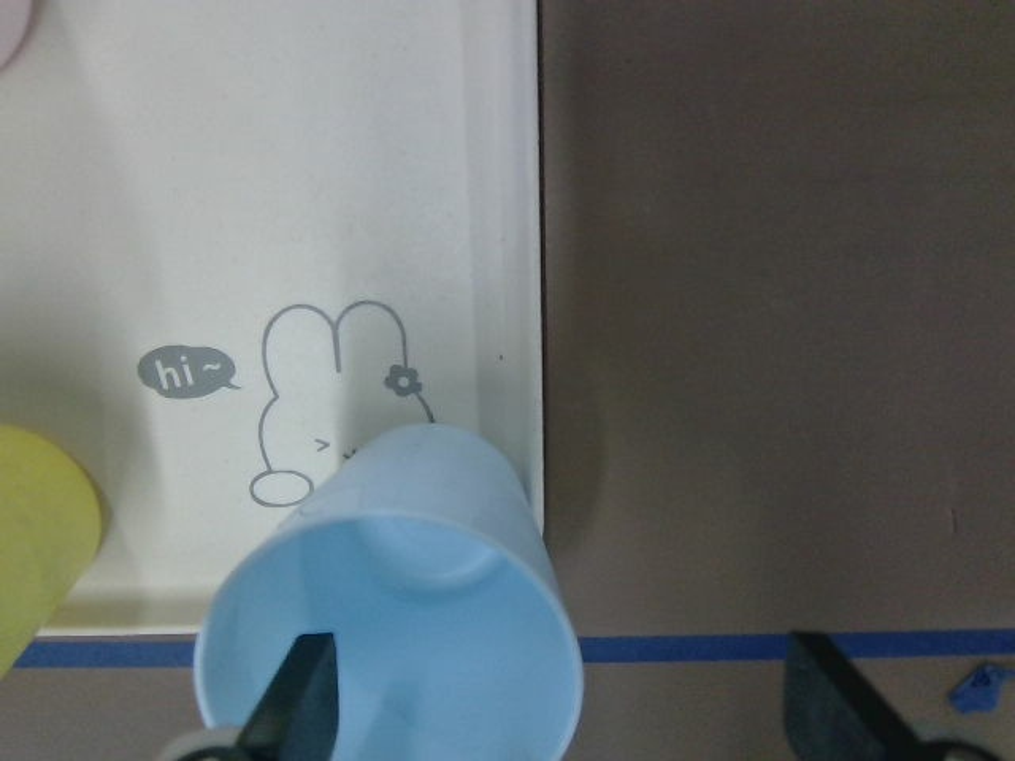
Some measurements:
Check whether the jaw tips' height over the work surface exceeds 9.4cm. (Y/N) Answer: N
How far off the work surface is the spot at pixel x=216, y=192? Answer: 0.0cm
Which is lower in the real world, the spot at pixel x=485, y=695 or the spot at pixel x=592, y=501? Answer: The spot at pixel x=592, y=501
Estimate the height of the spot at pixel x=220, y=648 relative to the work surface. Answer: 7.7cm
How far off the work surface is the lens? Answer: 19.9cm
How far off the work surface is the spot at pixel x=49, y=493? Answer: 2.1cm
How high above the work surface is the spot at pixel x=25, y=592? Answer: 4.3cm
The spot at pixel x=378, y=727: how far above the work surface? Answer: 6.4cm
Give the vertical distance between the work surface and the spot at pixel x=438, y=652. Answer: 4.1cm
